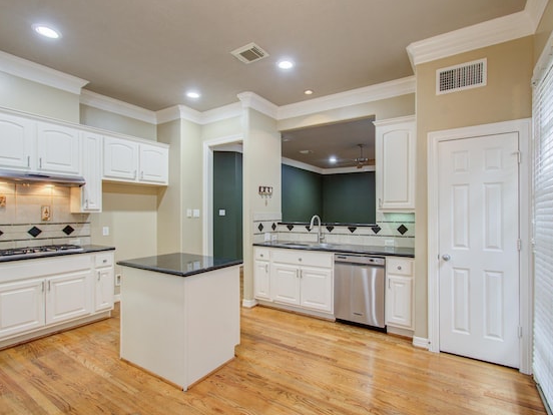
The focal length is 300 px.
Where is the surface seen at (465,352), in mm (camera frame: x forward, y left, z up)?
(2688, -1707, -1306)

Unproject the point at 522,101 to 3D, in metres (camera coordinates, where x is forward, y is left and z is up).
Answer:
(2.47, -2.06, 0.88)

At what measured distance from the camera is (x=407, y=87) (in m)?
3.56

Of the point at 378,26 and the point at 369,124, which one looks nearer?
the point at 378,26

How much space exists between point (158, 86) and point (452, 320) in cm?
418

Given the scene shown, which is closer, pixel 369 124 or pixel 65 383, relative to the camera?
pixel 65 383

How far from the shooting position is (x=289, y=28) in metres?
2.67

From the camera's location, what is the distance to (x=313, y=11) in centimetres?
245

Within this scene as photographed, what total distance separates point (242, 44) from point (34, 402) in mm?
3329

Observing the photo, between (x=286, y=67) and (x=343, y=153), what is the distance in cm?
481

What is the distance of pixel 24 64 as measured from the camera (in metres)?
3.30

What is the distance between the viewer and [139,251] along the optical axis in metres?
4.70

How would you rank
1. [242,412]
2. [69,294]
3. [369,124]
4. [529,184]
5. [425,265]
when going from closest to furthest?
[242,412] < [529,184] < [425,265] < [69,294] < [369,124]

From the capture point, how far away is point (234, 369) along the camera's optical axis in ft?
8.48

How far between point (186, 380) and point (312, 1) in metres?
3.04

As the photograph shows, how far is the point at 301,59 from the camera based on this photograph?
318cm

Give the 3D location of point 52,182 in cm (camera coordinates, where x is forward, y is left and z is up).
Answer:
(356, 254, 28)

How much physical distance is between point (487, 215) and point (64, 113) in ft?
15.1

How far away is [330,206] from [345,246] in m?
6.60

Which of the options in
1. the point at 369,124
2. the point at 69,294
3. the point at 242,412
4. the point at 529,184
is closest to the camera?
the point at 242,412

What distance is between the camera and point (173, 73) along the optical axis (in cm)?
353

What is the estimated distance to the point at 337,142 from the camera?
22.0 feet

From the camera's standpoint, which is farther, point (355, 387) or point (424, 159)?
point (424, 159)
